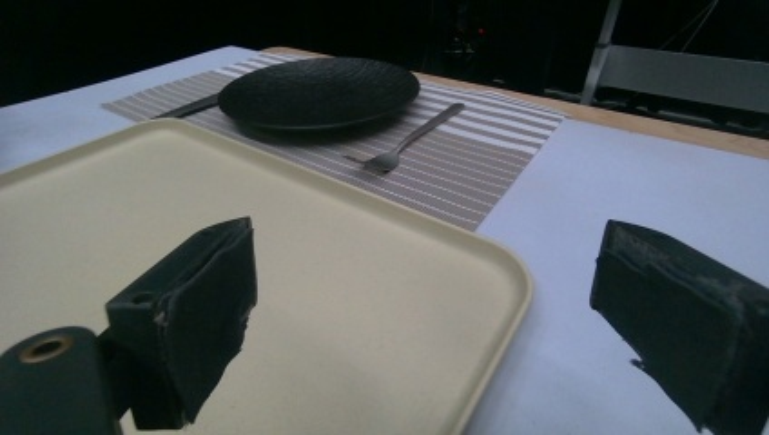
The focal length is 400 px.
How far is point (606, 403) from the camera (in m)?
0.17
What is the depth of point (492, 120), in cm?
39.2
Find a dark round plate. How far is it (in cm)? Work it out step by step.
Position in the image: (329, 93)
Endpoints: (218, 100), (419, 86)
Span in the image = √((419 - 218)² + (100 - 86)²) = 201 px
Physical span ≈ 20.5 cm
Depth = focal length × physical span / span in the image = 400 × 20.5 / 201 = 40.8 cm
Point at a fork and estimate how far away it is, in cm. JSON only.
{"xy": [383, 164], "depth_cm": 32.6}
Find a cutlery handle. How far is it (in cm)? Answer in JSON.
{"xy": [457, 106], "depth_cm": 41.2}
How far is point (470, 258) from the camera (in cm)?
23.3
